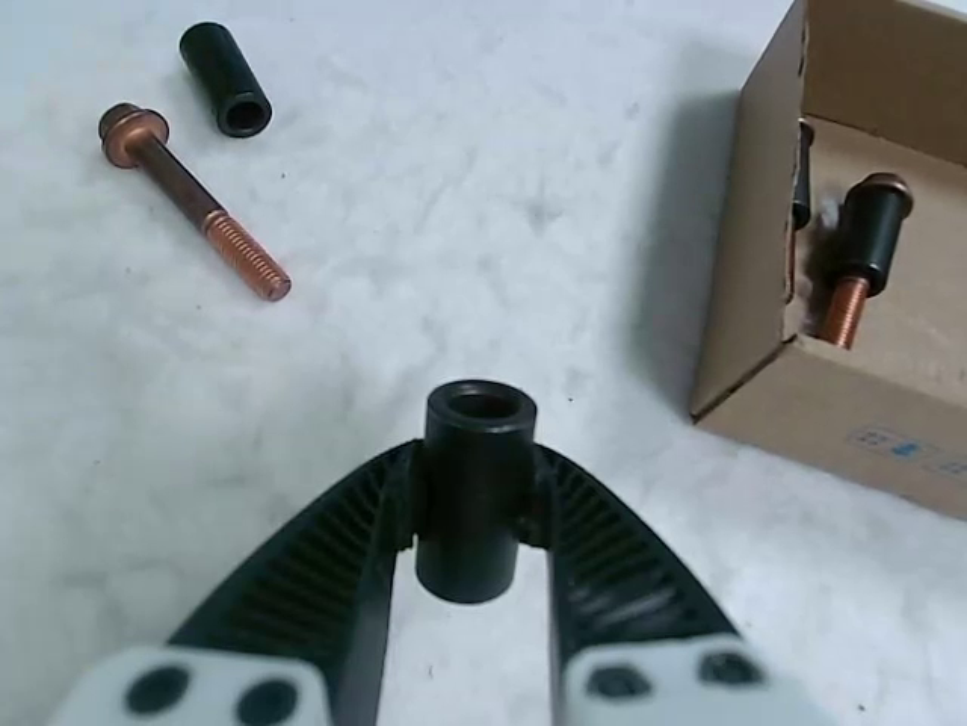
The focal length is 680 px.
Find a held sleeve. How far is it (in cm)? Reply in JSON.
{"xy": [475, 490], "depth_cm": 12.0}
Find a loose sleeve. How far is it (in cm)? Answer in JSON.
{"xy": [224, 77], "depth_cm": 21.0}
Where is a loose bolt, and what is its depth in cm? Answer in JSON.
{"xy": [194, 200], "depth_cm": 19.7}
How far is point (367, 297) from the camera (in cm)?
20.2
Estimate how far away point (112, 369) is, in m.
0.184
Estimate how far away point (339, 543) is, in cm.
10.3
